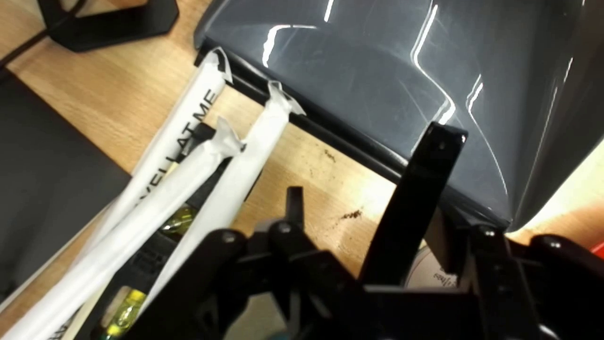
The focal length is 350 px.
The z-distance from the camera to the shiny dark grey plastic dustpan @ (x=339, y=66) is 8 inches.
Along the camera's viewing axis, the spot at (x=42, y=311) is 6 inches out.
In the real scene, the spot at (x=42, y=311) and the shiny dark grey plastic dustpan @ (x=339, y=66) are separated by 8 inches, point to point.
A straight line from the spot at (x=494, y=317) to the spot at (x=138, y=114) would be 7 inches long.
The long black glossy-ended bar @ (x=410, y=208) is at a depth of 5 inches.
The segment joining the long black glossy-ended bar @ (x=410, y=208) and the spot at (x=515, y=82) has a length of 6 inches.
